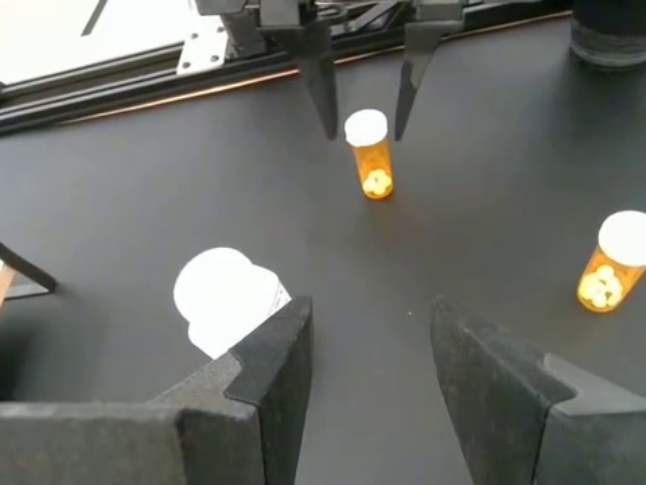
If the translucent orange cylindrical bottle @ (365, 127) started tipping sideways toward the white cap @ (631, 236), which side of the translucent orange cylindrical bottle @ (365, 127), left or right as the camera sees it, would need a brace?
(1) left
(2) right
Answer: 2
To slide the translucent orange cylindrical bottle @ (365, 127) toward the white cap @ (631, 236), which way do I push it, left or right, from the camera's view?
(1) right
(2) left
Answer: 1
